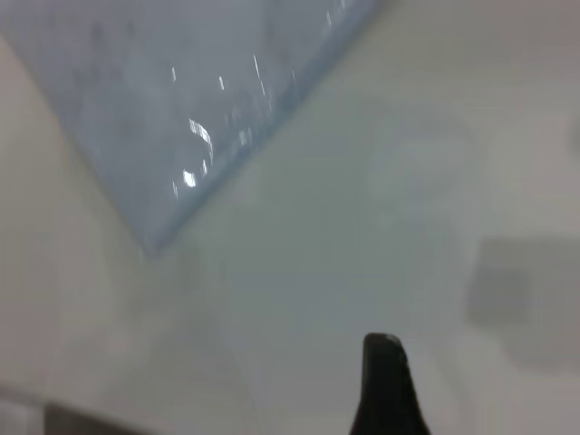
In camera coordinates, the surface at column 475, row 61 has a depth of 238 mm.
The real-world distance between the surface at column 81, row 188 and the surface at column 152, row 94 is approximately 79 mm.
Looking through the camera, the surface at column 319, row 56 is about 266 mm away.
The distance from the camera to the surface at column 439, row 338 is 258 mm.
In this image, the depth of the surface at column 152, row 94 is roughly 309 mm.
